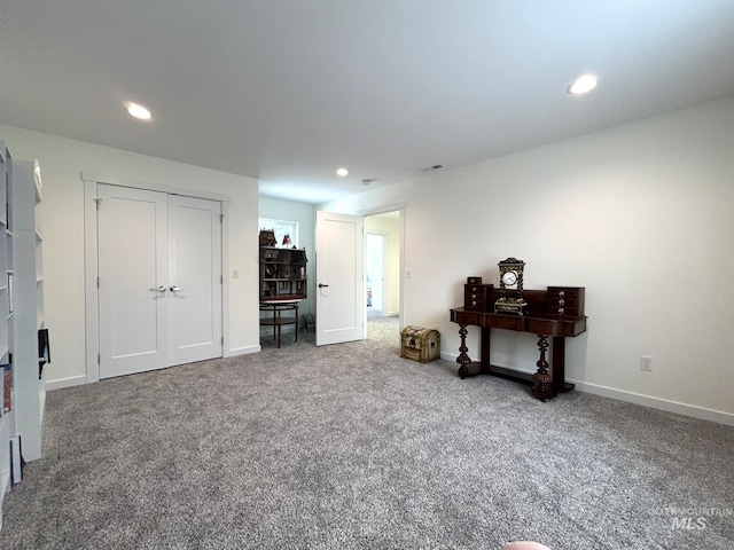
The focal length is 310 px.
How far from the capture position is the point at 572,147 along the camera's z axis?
10.1ft

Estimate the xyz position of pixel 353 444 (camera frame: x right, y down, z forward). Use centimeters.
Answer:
(-9, 113, 209)

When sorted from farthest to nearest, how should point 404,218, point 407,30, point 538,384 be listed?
1. point 404,218
2. point 538,384
3. point 407,30

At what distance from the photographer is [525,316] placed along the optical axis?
301 centimetres

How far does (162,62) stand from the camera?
1.94 metres

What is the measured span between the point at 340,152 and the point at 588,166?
2.49m

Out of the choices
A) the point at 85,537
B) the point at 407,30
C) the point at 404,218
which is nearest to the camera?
the point at 85,537

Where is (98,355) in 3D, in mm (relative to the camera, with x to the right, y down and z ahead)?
(-2807, 844, 3268)

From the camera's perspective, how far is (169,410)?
2584 millimetres

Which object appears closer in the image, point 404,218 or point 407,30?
point 407,30

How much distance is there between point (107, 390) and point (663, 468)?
4.42 m

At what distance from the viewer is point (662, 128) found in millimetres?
2623

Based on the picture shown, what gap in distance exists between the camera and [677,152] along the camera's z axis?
101 inches

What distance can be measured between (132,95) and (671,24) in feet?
11.1

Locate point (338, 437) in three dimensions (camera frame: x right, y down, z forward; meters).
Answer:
(-0.20, 1.13, 2.18)

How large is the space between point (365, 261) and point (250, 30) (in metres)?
3.85

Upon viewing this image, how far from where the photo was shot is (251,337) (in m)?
4.44

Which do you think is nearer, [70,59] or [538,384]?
[70,59]

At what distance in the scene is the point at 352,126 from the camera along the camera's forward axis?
284 centimetres

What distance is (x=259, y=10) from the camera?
5.14 feet

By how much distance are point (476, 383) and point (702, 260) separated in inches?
83.1

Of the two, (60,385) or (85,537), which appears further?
(60,385)

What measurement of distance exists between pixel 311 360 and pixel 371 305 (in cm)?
504
